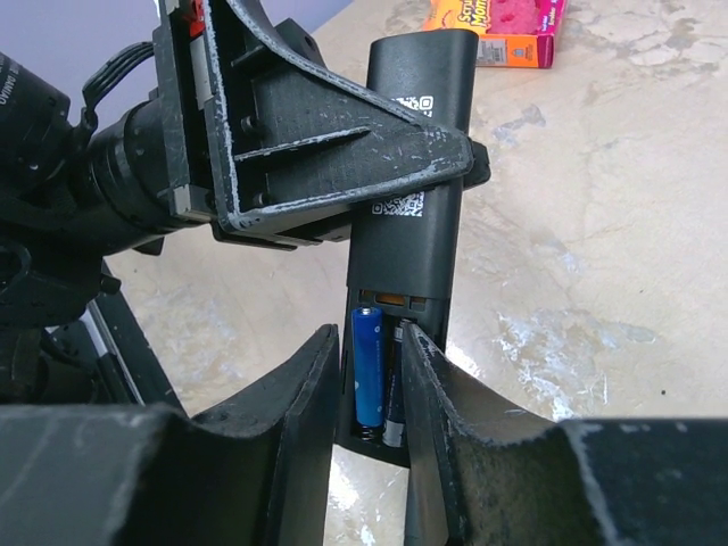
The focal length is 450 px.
### If you measured straight from the point at (87, 68) to the point at (294, 237) with a ruler, what would you get?
51.3 centimetres.

### Does the camera see the point at (31, 346) from a shorter distance than the point at (645, 61)? Answer yes or no.
Yes.

### Is it the case that the point at (294, 237) is closer to the camera than the point at (319, 147)? Answer yes or no.
No.

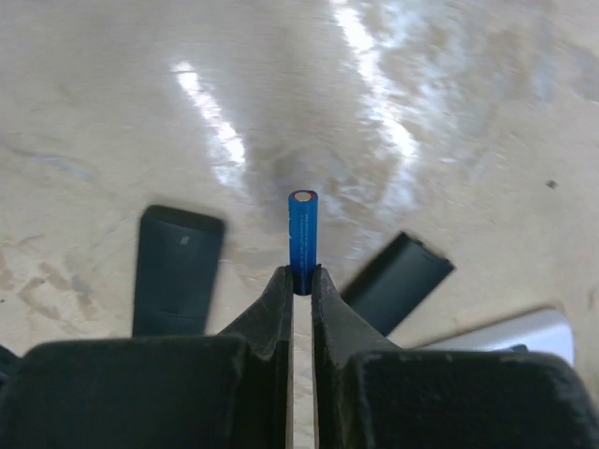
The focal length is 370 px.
### If you measured straight from the point at (364, 106) to the point at (307, 112) with a ruler, what would you get?
2.3 centimetres.

### Does the camera see the point at (39, 270) from a shorter distance than the point at (307, 112)? Answer yes or no.
No.

### Is it the case that the point at (364, 106) is closer to the camera than the point at (25, 338)? Answer yes or no.
Yes.

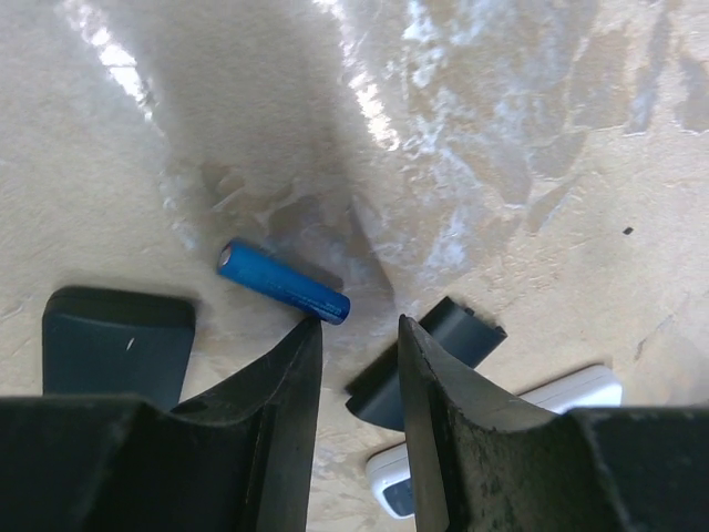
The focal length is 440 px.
### If you measured straight from the point at (600, 500) to the point at (506, 18) with a ruler, what would you get?
10.8 centimetres.

### Does the camera see the point at (474, 134) from a shorter distance than the point at (600, 500)? Answer yes or no.
No.

### Is it the case that the point at (506, 18) is closer to the camera than the point at (33, 441)? Answer yes or no.
No.

